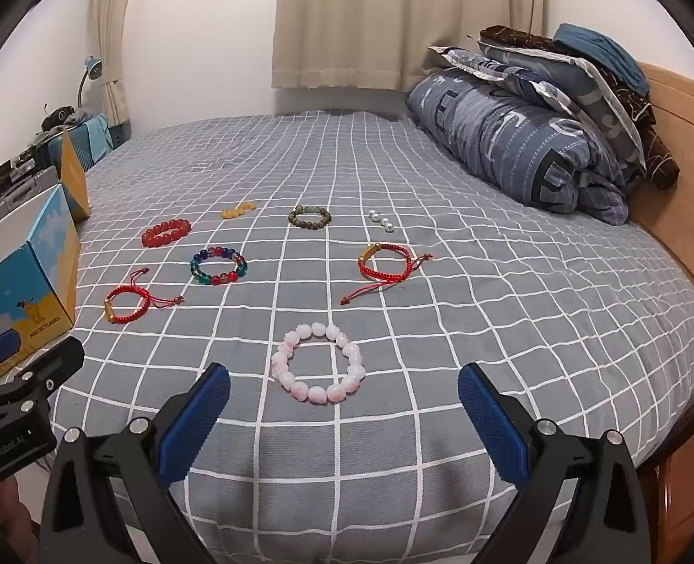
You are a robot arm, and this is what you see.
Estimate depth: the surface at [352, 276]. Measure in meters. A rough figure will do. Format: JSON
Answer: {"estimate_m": 0.28}
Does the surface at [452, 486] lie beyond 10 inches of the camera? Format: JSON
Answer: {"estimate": false}
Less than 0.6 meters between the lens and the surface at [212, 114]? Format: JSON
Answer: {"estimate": false}
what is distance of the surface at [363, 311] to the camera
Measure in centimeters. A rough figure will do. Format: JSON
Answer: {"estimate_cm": 25}
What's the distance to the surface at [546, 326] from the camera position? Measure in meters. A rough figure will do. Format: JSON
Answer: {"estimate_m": 0.22}
